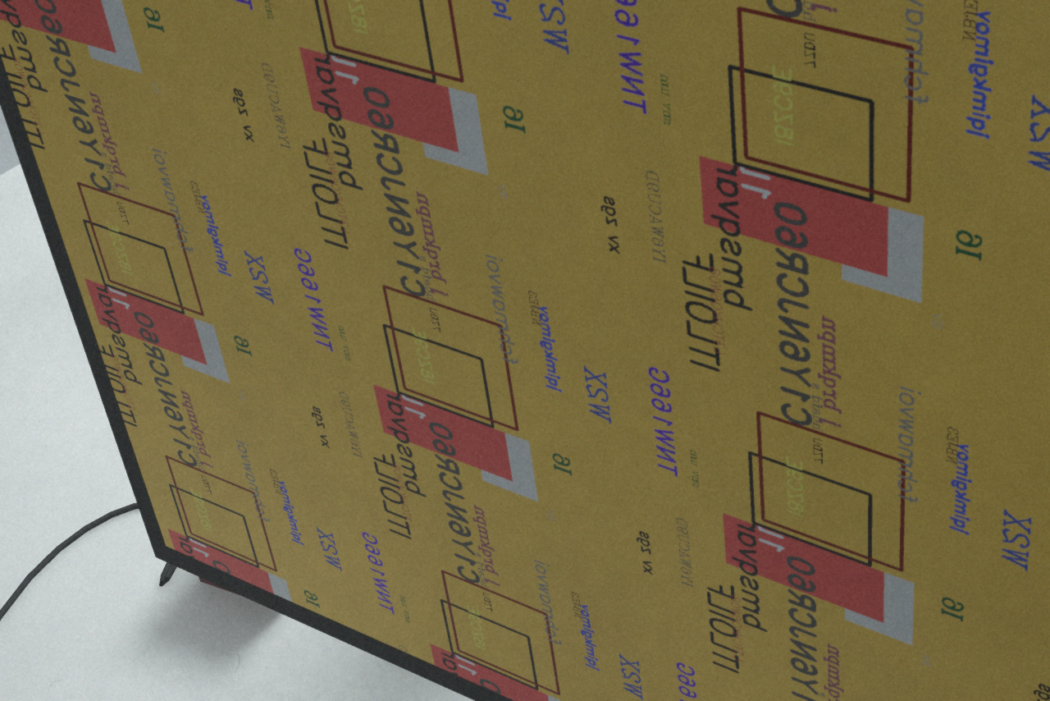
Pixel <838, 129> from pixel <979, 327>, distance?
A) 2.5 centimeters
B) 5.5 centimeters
B
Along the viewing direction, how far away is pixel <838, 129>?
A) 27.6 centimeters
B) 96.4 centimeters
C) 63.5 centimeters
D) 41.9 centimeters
D
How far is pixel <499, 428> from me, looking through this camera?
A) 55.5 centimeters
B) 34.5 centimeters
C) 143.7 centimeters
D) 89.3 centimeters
A
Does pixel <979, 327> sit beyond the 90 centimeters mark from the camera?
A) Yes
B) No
B
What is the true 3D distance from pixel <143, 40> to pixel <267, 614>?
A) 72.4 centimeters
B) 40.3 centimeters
B
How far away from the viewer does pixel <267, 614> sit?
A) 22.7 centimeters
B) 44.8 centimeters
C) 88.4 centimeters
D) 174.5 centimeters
C
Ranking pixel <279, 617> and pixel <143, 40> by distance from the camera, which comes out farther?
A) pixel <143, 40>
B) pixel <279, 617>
B
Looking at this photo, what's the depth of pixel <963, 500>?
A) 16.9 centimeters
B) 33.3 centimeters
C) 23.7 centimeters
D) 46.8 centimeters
D
